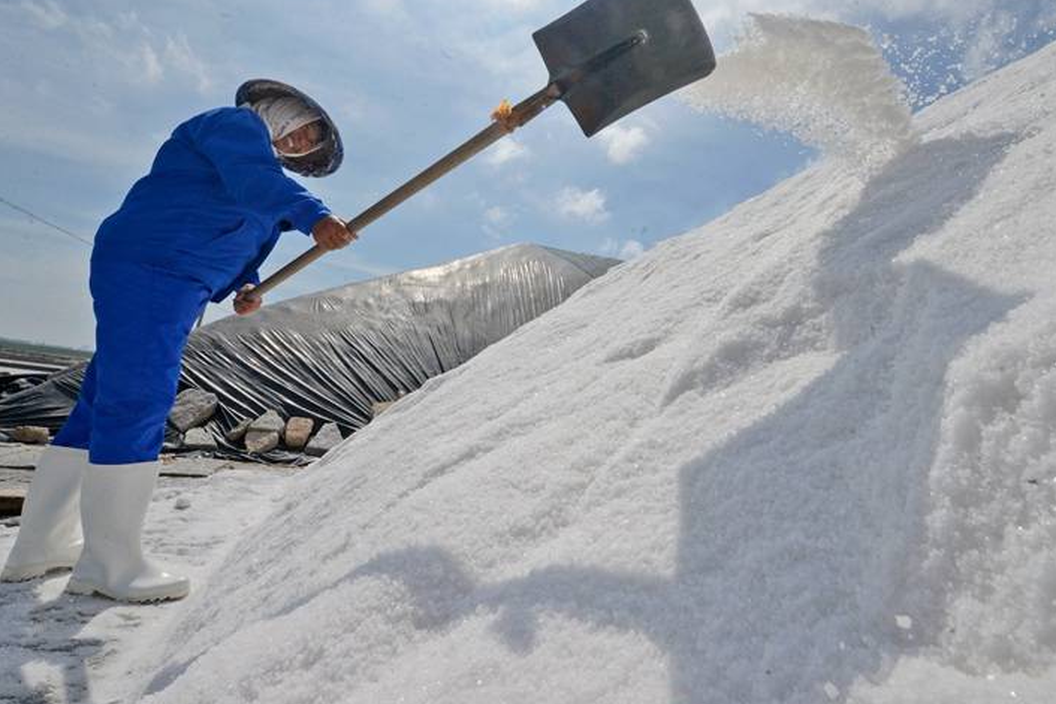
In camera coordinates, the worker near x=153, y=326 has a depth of 199 cm.
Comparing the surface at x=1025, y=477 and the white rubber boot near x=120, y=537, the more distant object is the white rubber boot near x=120, y=537.
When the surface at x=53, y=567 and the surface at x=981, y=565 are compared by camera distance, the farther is the surface at x=53, y=567.
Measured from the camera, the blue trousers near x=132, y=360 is 196 cm away.
